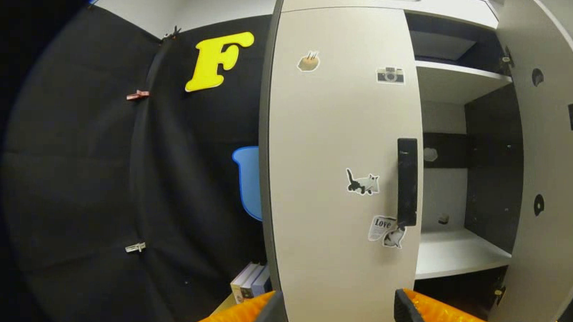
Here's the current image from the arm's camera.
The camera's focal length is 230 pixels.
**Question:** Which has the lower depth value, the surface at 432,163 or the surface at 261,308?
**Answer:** surface at 261,308

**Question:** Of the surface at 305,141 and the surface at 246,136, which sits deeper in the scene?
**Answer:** surface at 246,136

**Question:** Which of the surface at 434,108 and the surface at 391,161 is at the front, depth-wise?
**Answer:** surface at 391,161

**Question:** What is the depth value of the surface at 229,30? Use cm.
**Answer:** 83.8

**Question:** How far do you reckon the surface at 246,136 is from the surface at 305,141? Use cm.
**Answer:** 48.5

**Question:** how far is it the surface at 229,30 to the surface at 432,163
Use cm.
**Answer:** 99.3

